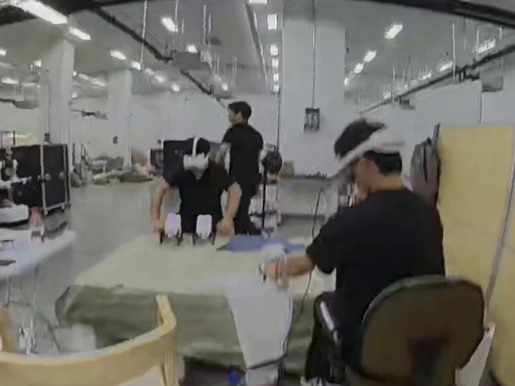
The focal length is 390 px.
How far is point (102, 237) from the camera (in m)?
4.919
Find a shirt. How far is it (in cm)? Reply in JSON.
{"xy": [380, 241], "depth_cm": 111.4}
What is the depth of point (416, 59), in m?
7.062
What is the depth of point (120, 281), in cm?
180.2
